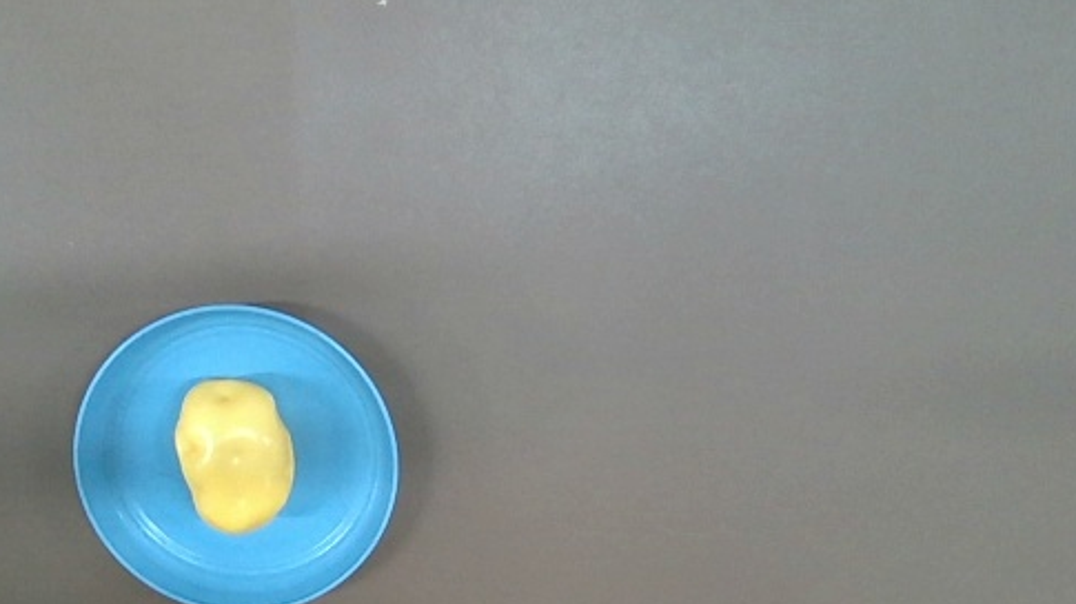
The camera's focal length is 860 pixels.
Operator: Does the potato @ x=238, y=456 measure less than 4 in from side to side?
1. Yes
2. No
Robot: 1. Yes
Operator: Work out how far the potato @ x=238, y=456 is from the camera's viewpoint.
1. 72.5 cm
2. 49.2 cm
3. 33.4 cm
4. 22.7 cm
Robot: 2. 49.2 cm
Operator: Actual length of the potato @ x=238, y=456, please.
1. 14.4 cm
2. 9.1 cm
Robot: 2. 9.1 cm
